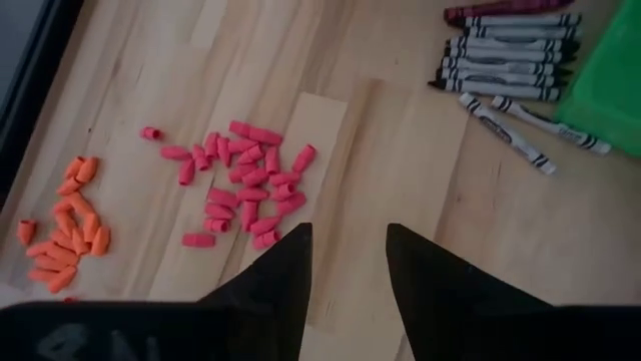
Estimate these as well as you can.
Operator: If the camera pans left, does the grey crayon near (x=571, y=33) leave the frame earlier or later than whatever is at the centre right now?
Robot: earlier
Operator: For the grey crayon to switch to the other side of the gripper, must it move left or right in the camera's view?
Robot: left
